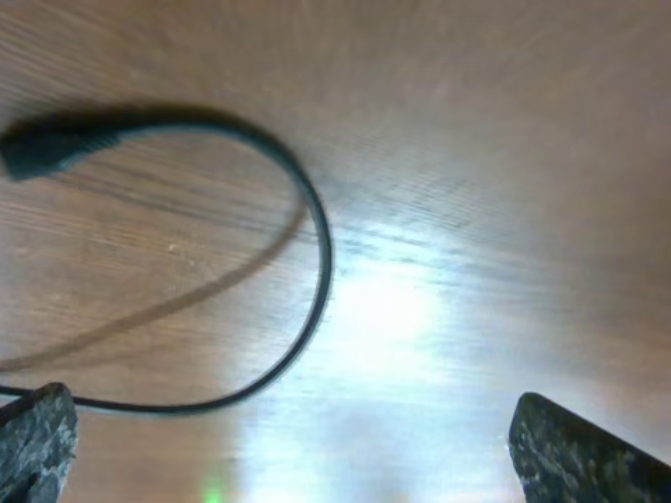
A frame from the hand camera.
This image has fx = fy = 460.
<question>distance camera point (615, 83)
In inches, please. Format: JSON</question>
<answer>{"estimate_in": 8.0}</answer>
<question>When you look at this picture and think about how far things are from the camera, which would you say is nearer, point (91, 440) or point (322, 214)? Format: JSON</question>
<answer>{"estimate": "point (322, 214)"}</answer>
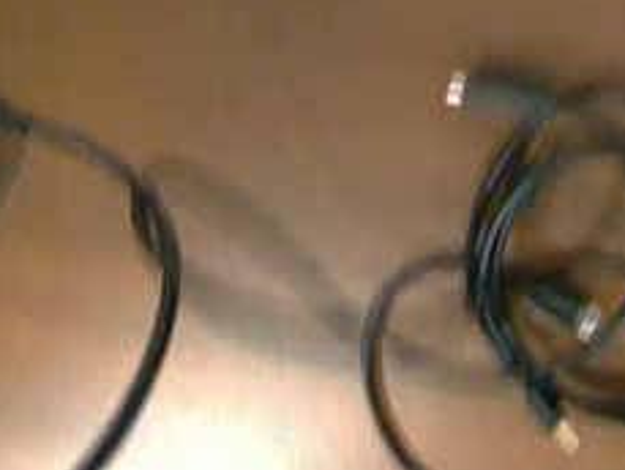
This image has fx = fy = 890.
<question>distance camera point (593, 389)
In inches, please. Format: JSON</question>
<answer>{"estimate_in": 16.1}</answer>
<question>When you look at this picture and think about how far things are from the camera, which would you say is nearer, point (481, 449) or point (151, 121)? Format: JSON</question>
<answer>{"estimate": "point (481, 449)"}</answer>
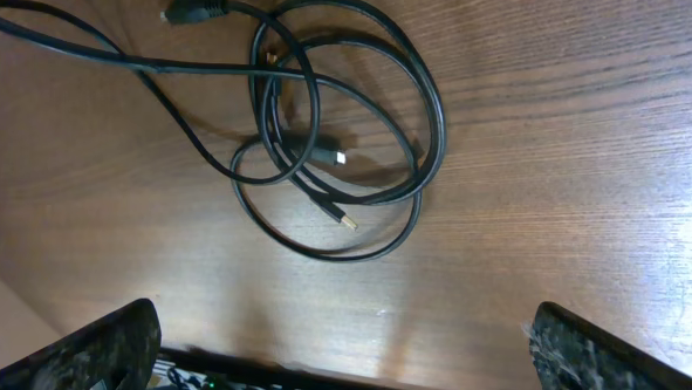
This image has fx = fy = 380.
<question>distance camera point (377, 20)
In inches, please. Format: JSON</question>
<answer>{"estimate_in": 7.9}</answer>
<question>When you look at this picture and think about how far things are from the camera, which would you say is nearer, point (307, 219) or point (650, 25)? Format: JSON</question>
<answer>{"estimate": "point (650, 25)"}</answer>
